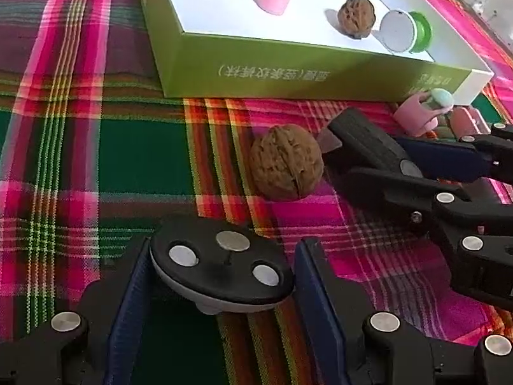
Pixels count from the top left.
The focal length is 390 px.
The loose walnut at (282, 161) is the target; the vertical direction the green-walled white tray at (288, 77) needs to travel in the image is down.
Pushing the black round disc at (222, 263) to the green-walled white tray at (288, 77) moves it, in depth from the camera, farther
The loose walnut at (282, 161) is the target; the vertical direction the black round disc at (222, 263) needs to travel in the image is up.
